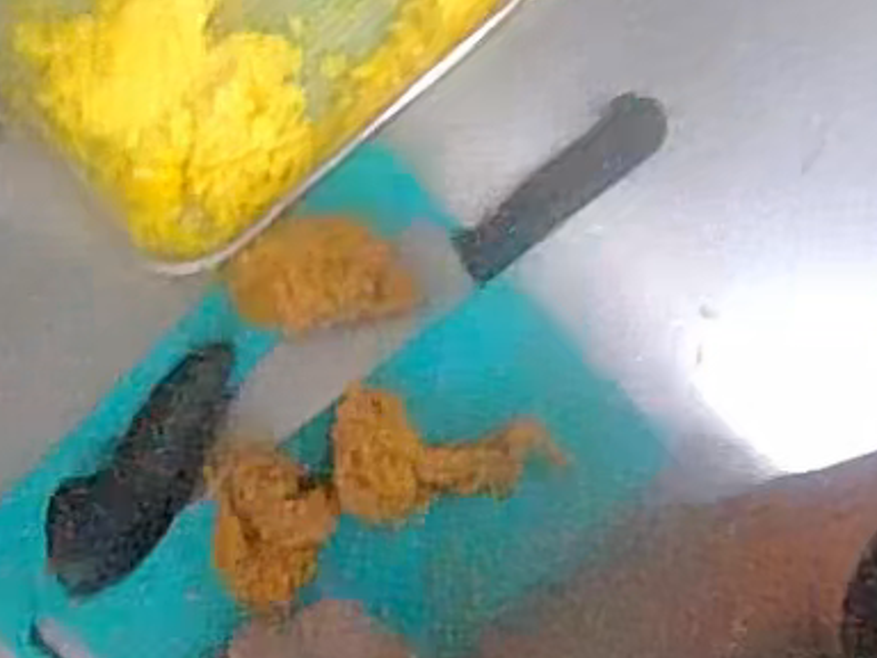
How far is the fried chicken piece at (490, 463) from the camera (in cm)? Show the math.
Edges: (335, 409), (563, 459)
Actual size ≈ 12.4 cm
Size in pixels = √((563 − 335)² + (459 − 409)²) = 233 px
Focal length ≈ 1310 px
Distance = focal length × actual size / size in pixels = 1310 × 12.4 / 233 = 69.7 cm
